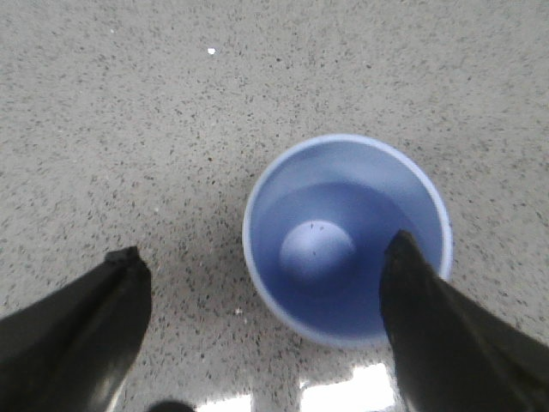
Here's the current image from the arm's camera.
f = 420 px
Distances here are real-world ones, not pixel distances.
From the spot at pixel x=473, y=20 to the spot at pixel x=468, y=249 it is 17 centimeters.
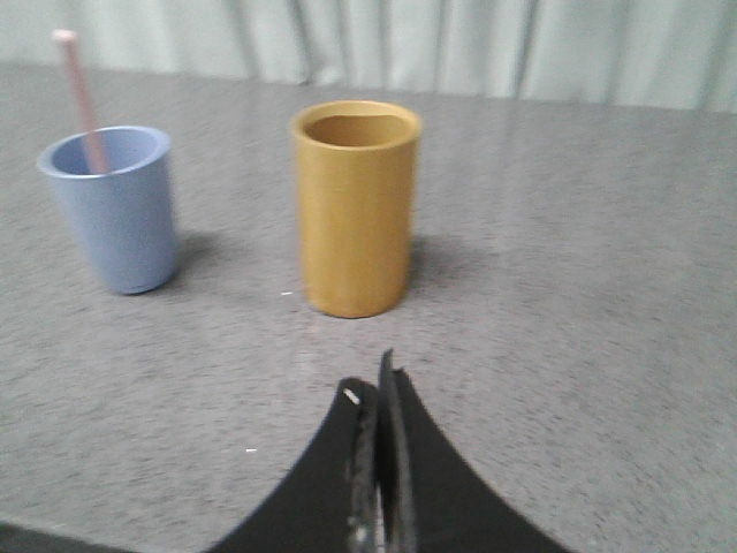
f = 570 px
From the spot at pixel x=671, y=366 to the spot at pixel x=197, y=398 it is 30 centimeters.
